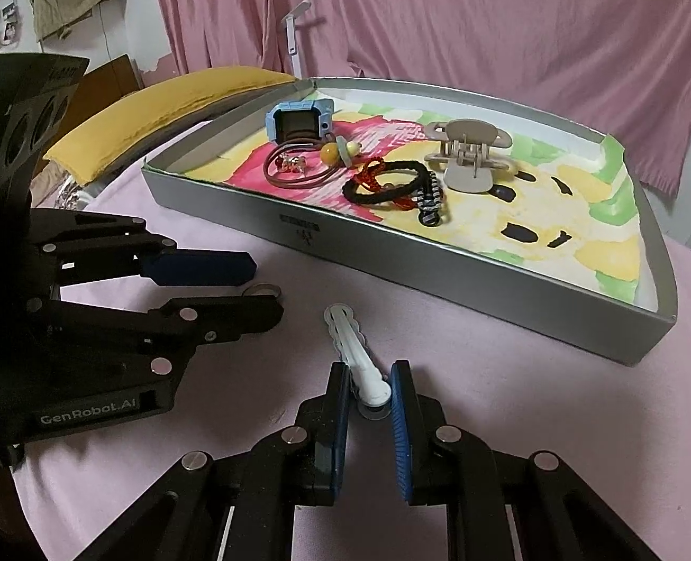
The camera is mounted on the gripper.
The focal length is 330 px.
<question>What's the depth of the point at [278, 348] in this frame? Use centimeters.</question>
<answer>14.4 centimeters</answer>
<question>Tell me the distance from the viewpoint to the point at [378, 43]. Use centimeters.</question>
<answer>99.7 centimeters</answer>
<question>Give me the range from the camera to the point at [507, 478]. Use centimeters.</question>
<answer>5.9 centimeters</answer>
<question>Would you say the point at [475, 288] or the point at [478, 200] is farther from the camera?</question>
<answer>the point at [478, 200]</answer>
